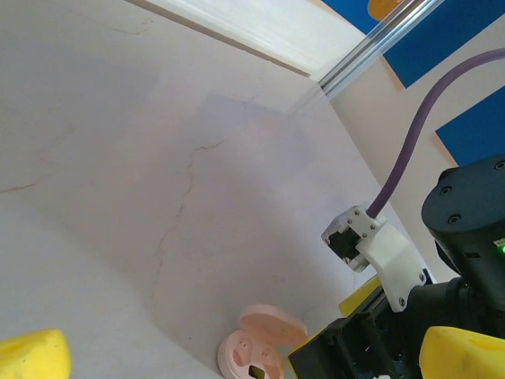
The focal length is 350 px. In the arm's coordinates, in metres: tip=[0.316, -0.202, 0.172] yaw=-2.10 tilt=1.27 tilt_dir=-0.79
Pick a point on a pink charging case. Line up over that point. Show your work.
Pink charging case: pixel (250, 361)
Where the gripper would land: below the picture
Offset right in the picture ≈ 0.118 m
Offset up in the picture ≈ 0.059 m
Picture right, in the arm's axes = (cos(yaw), sin(yaw)) = (cos(-2.10), sin(-2.10)) = (-0.505, -0.863)
Picture up, in the arm's axes = (-sin(yaw), cos(yaw)) = (0.863, -0.505)
Move = offset right · picture right + offset up · picture up = 0.118 · (-0.505, -0.863) + 0.059 · (0.863, -0.505) = (-0.009, -0.132) m
Goal = tip + move = (0.316, -0.202) + (-0.009, -0.132) = (0.307, -0.334) m
Distance to move = √((-0.009)² + (-0.132)²) = 0.132 m
Lined up before moving (within 0.02 m)? 0.132 ≥ 0.02, so no
